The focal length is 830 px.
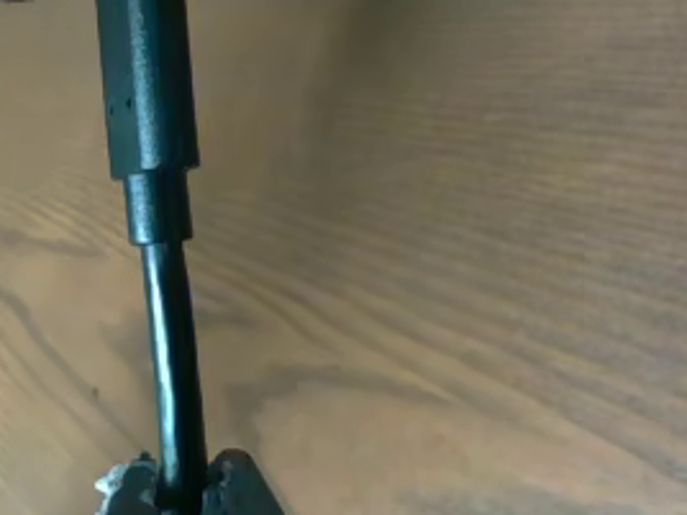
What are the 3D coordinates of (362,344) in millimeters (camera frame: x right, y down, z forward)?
(6, 32, 313)

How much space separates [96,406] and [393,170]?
20.3 cm

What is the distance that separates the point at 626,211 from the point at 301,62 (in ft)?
0.565

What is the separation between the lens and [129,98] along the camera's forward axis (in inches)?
3.54

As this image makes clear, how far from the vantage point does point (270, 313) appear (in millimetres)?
349

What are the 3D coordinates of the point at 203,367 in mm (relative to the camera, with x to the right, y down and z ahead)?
(-62, 49, 368)

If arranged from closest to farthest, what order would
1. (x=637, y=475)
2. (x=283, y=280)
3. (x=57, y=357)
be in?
(x=637, y=475) → (x=283, y=280) → (x=57, y=357)

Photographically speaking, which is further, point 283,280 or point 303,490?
point 283,280

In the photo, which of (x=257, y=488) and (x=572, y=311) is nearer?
(x=257, y=488)

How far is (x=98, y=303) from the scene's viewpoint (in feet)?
1.448

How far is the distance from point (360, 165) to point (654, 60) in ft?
0.368

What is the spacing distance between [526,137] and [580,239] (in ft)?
0.139

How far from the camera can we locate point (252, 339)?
0.353 m

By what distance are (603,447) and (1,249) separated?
0.433 meters

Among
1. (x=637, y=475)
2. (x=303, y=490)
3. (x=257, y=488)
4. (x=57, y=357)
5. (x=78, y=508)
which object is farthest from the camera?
(x=57, y=357)

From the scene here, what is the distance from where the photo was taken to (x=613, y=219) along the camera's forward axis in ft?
0.867

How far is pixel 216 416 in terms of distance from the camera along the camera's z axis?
1.162 feet

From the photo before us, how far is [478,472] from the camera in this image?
10.61 inches

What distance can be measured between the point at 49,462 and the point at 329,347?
0.203 meters

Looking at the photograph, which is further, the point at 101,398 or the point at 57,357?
the point at 57,357

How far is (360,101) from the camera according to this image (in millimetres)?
349

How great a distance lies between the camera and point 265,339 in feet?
1.137

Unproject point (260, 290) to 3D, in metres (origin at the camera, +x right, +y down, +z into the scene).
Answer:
(-0.036, 0.014, 0.357)
